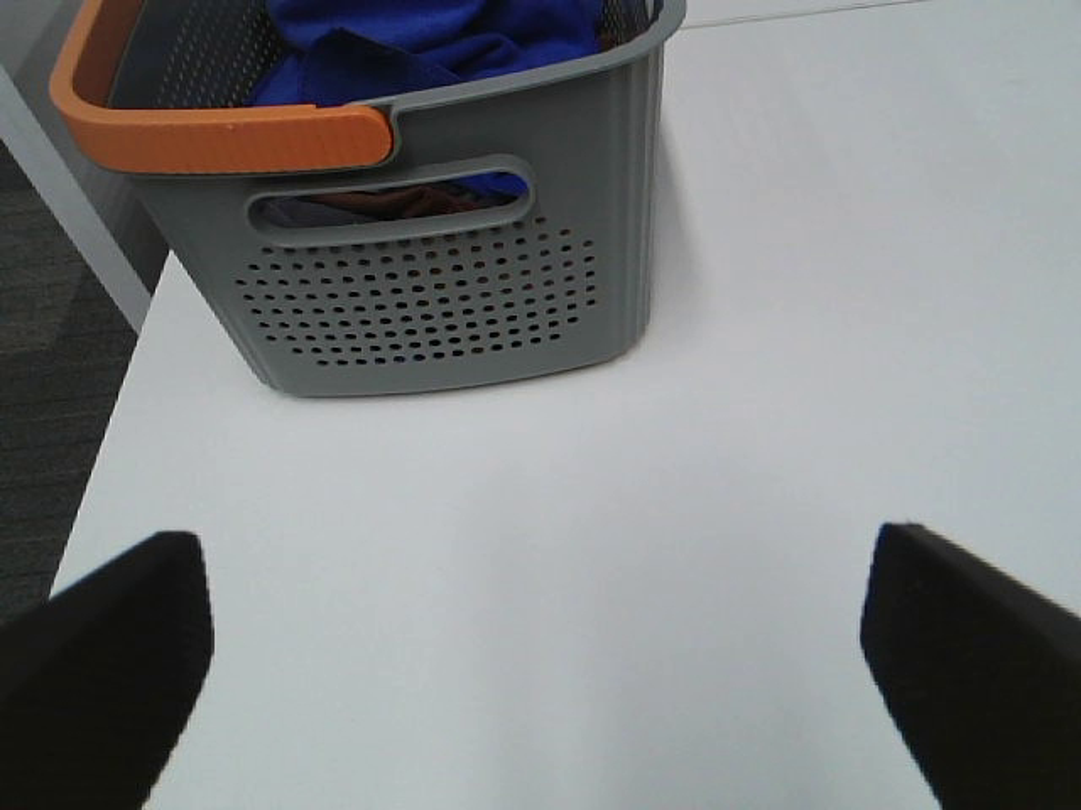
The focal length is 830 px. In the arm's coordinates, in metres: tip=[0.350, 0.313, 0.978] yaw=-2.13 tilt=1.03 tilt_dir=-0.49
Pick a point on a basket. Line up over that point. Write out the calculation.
Basket: at (531, 286)
Spot straight below the gripper: below the picture
Gap right in the picture: about -0.017 m
Gap up in the picture: about 0.229 m
Picture right, in the arm's axes = (cos(yaw), sin(yaw)) = (cos(-2.13), sin(-2.13)) = (-0.531, -0.848)
Picture up, in the arm's axes = (-sin(yaw), cos(yaw)) = (0.848, -0.531)
Move = gap right * picture right + gap up * picture up = -0.017 * (-0.531, -0.848) + 0.229 * (0.848, -0.531) = (0.203, -0.107) m
Goal = tip + move = (0.350, 0.313) + (0.203, -0.107) = (0.553, 0.206) m
Length of the move = sqrt(0.203^2 + (-0.107)^2) = 0.229 m
Lined up before the move (within 0.02 m)? 0.229 >= 0.02, so no
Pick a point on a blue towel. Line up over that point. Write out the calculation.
Blue towel: at (355, 49)
Spot straight below the gripper: below the picture
Gap right in the picture: about -0.111 m
Gap up in the picture: about 0.372 m
Picture right, in the arm's axes = (cos(yaw), sin(yaw)) = (cos(-2.13), sin(-2.13)) = (-0.531, -0.848)
Picture up, in the arm's axes = (-sin(yaw), cos(yaw)) = (0.848, -0.531)
Move = gap right * picture right + gap up * picture up = -0.111 * (-0.531, -0.848) + 0.372 * (0.848, -0.531) = (0.374, -0.103) m
Goal = tip + move = (0.350, 0.313) + (0.374, -0.103) = (0.724, 0.210) m
Length of the move = sqrt(0.374^2 + (-0.103)^2) = 0.388 m
Lined up before the move (within 0.02 m)? 0.388 >= 0.02, so no
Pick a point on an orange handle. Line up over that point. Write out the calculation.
Orange handle: at (298, 135)
Spot straight below the gripper: below the picture
Gap right in the picture: about -0.096 m
Gap up in the picture: about 0.211 m
Picture right, in the arm's axes = (cos(yaw), sin(yaw)) = (cos(-2.13), sin(-2.13)) = (-0.531, -0.848)
Picture up, in the arm's axes = (-sin(yaw), cos(yaw)) = (0.848, -0.531)
Move = gap right * picture right + gap up * picture up = -0.096 * (-0.531, -0.848) + 0.211 * (0.848, -0.531) = (0.230, -0.031) m
Goal = tip + move = (0.350, 0.313) + (0.230, -0.031) = (0.580, 0.282) m
Length of the move = sqrt(0.230^2 + (-0.031)^2) = 0.232 m
Lined up before the move (within 0.02 m)? 0.232 >= 0.02, so no
